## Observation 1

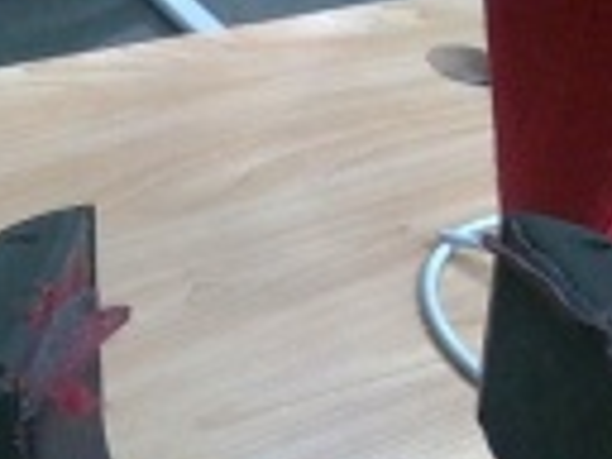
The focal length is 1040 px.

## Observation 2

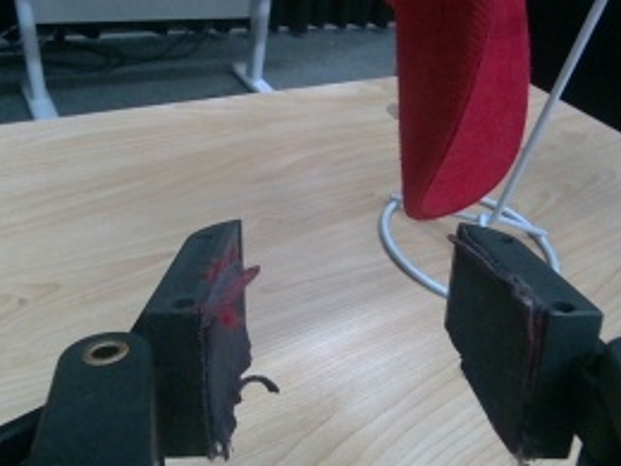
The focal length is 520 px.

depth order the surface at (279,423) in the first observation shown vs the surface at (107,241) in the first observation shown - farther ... surface at (107,241) in the first observation shown
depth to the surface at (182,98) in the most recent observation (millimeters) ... 1804
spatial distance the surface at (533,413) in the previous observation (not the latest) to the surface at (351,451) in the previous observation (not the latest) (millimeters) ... 251
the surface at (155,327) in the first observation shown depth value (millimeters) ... 376
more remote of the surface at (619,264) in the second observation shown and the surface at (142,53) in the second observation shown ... surface at (142,53) in the second observation shown
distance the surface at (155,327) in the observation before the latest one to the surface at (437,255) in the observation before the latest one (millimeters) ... 125
